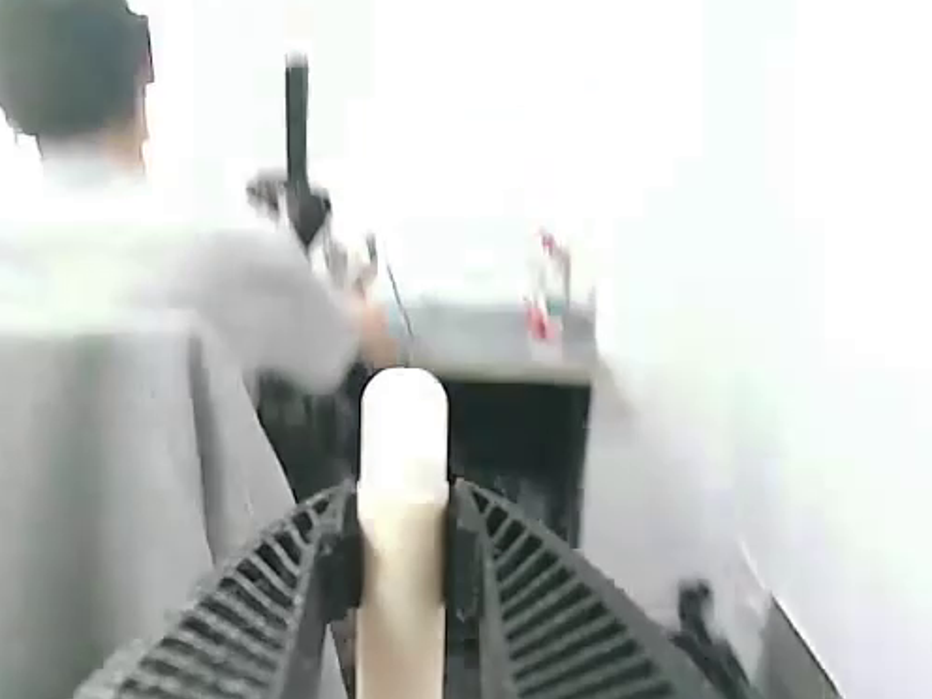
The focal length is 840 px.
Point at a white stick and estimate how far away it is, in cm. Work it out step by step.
Location: (386, 607)
Edges: (364, 593), (443, 594)
Span in the image = sqrt((443 - 364)^2 + (594 - 593)^2) = 79 px
Real span: about 1.3 cm
Distance = focal length * real span / span in the image = 840 * 1.3 / 79 = 13.8 cm
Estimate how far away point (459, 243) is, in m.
1.934
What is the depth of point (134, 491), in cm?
68.0
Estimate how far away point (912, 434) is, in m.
0.951
